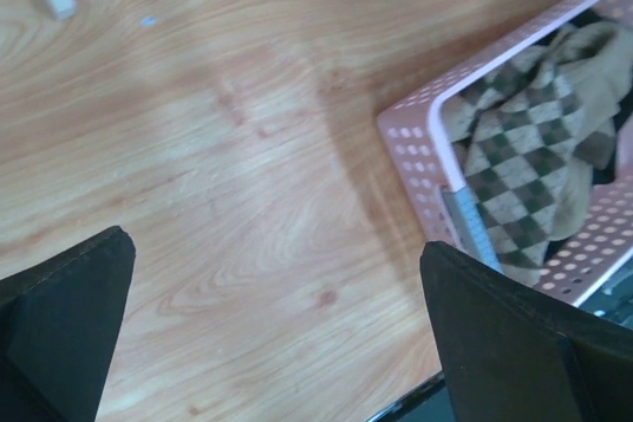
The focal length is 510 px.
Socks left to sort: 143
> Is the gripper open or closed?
open
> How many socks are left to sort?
There are 143 socks left to sort.
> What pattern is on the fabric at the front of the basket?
It has a checkered pattern of dark and light patches.
> The spot near (522, 153): nearer than 20 centimetres to the end effector's fingertips? Format: JSON
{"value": false}
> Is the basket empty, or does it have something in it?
it has fabric items in it
